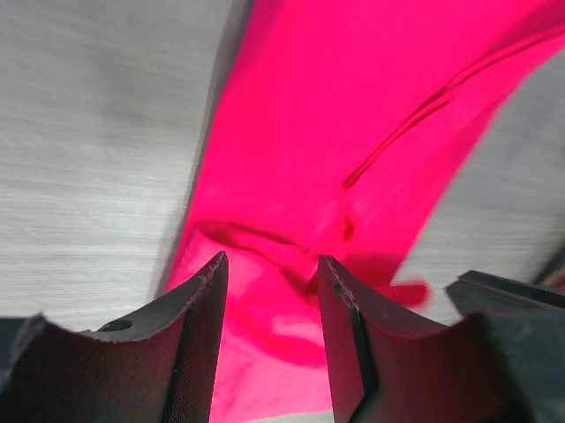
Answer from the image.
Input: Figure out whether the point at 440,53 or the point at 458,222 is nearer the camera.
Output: the point at 440,53
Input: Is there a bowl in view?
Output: No, no bowl is visible.
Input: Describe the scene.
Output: A bright pinkish-red cloth lies across a grey surface, with folds and creases in it. Black gripper fingers reach in from the bottom of the view. Another dark object is partly visible at the right edge.
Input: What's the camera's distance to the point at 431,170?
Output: 28.3 cm
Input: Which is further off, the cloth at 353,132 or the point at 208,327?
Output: the cloth at 353,132
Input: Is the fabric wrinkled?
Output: Yes, it has visible folds and creases.
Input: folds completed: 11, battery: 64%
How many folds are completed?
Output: 11 folds
